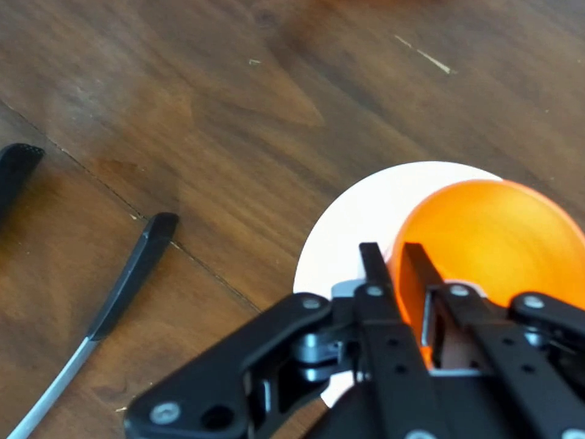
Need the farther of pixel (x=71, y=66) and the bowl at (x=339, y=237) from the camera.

pixel (x=71, y=66)

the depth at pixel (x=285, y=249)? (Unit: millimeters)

~242 mm

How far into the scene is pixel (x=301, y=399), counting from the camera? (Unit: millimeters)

~117 mm

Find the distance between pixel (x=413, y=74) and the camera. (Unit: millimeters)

~266 mm

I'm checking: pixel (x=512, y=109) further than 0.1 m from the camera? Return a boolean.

true

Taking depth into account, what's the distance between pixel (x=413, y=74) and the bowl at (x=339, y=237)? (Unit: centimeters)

~12 cm

